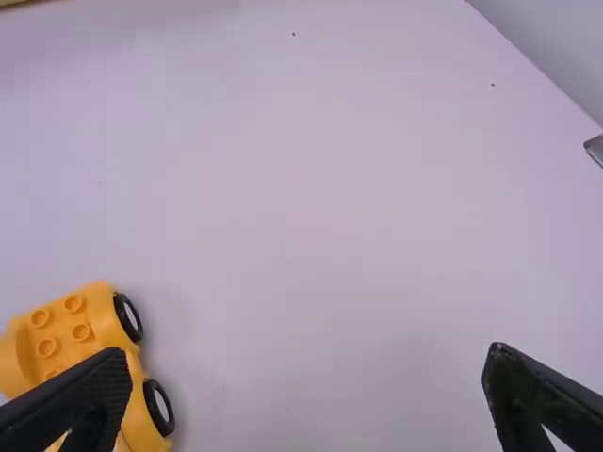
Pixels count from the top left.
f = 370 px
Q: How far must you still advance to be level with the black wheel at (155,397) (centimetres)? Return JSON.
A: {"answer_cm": 5.2}
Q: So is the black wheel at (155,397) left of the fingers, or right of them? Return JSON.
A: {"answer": "left"}
